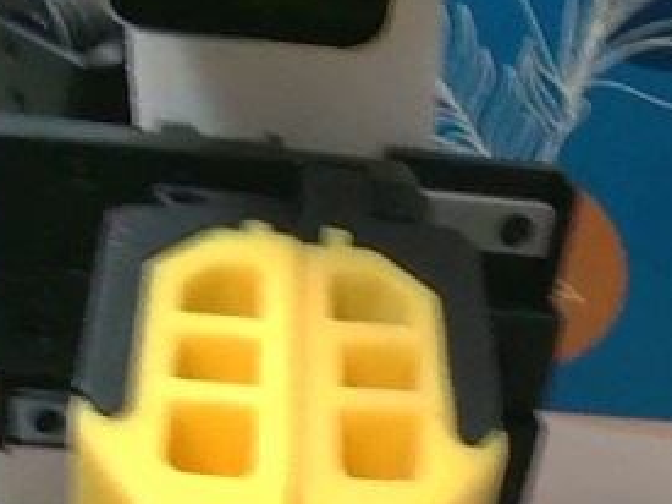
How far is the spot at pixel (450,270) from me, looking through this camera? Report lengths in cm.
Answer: 13.7cm
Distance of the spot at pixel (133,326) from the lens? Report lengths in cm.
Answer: 11.8cm
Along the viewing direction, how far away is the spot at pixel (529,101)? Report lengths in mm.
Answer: 703mm
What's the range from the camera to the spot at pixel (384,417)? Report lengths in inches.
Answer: 4.4in
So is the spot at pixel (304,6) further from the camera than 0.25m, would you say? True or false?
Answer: False
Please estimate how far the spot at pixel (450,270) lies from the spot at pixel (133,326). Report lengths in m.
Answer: 0.046m
